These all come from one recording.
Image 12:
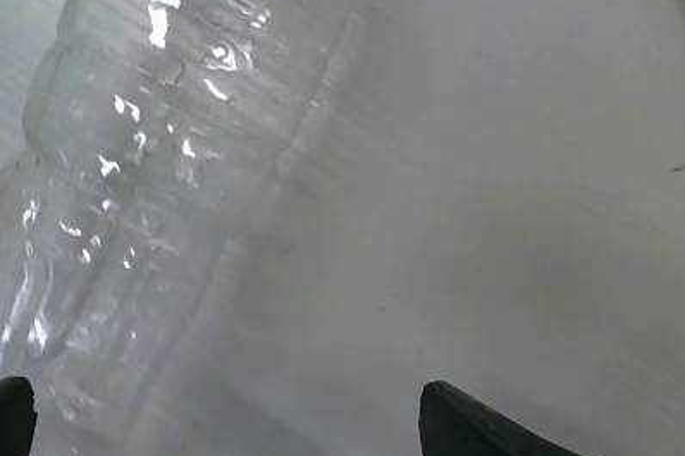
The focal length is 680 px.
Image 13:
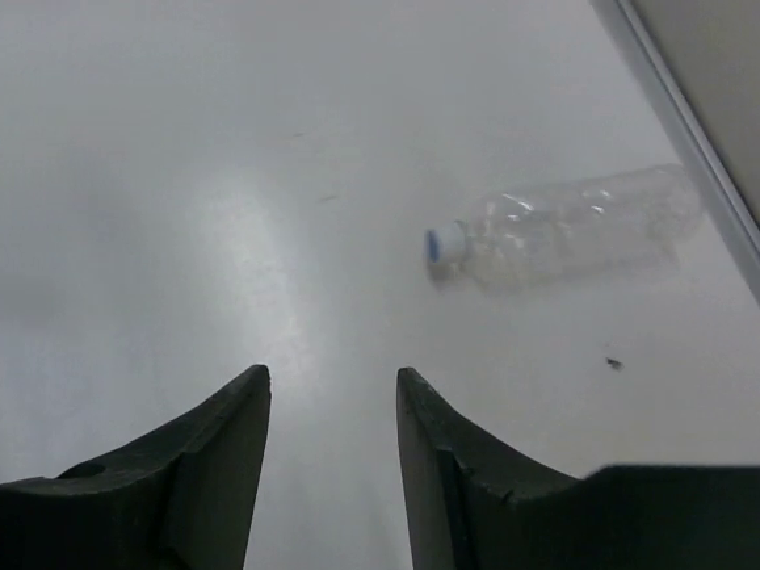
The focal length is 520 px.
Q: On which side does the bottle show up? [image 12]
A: Left
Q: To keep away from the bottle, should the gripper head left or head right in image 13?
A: Left
